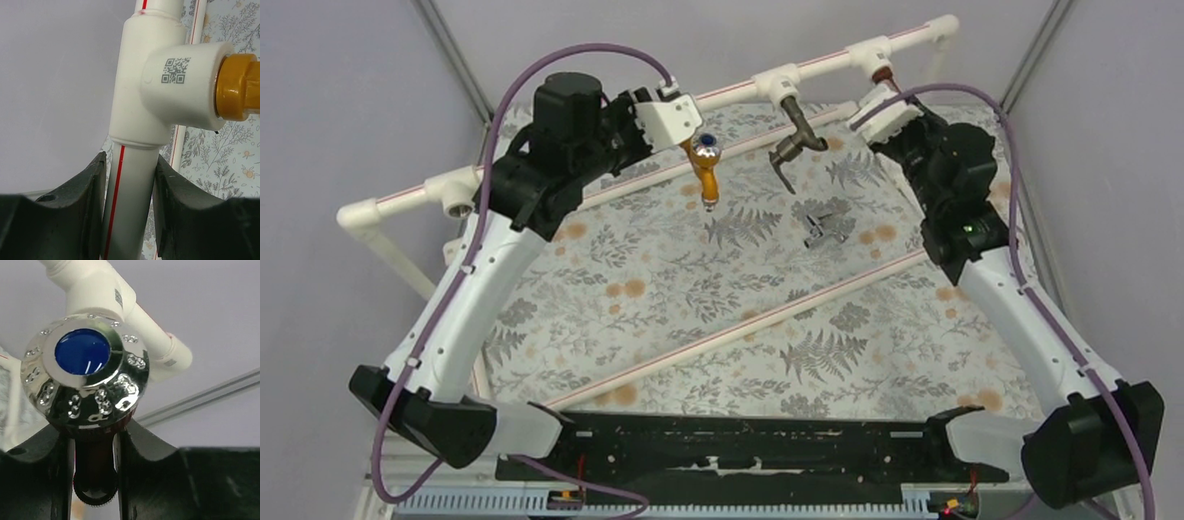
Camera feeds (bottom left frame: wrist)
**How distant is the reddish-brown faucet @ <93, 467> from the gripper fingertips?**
About 53 mm.

